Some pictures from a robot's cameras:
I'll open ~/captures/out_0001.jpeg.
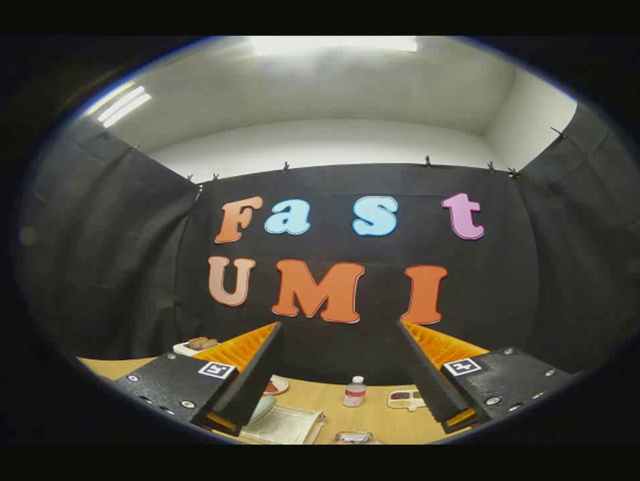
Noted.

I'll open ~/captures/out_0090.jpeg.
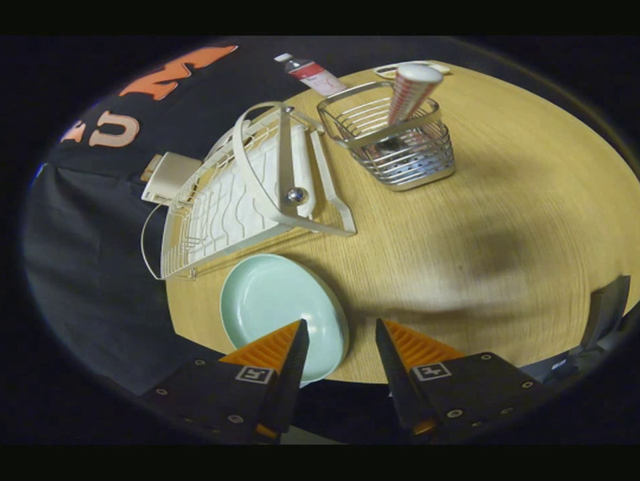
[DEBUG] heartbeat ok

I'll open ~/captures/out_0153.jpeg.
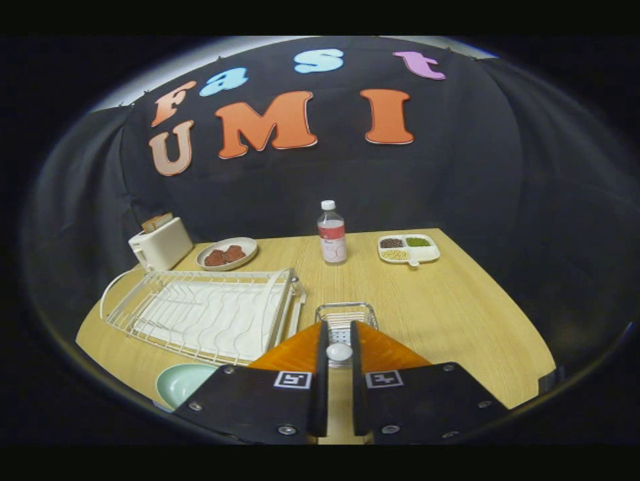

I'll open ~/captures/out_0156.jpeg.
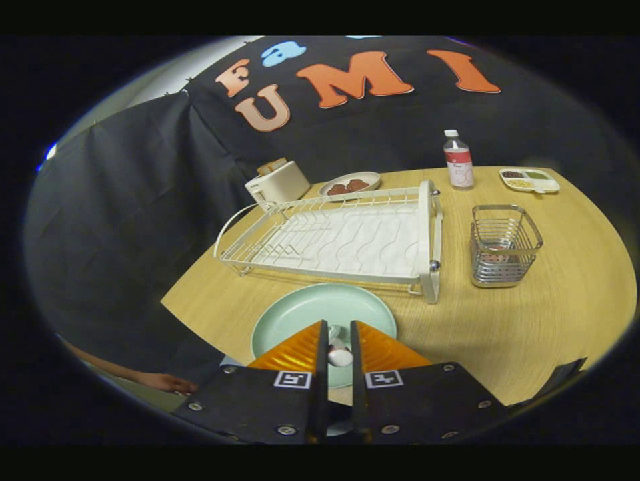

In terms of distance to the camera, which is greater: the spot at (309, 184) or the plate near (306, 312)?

spot at (309, 184)

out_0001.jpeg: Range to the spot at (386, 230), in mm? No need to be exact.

713

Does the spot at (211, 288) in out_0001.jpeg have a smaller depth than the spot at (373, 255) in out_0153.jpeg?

no

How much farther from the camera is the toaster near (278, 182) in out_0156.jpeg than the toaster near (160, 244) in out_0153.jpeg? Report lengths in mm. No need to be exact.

208

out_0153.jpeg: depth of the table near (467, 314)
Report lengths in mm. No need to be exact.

271

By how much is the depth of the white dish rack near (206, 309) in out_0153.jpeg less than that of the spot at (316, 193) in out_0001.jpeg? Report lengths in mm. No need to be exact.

479

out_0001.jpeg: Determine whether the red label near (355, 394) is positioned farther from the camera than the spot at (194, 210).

no

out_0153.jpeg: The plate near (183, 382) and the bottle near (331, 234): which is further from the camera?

bottle

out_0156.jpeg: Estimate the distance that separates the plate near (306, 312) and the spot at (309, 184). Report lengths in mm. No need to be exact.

624

